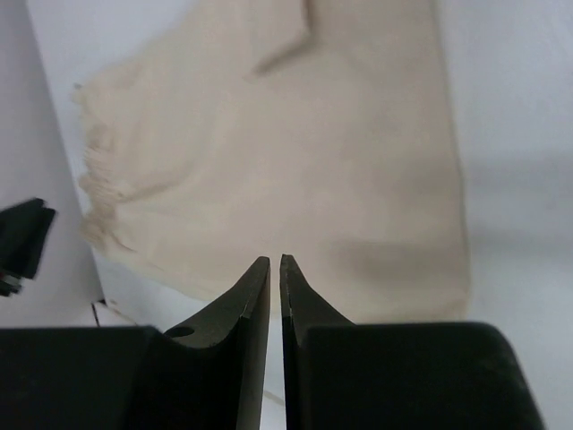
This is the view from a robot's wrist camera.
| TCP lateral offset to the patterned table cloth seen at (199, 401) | not visible |
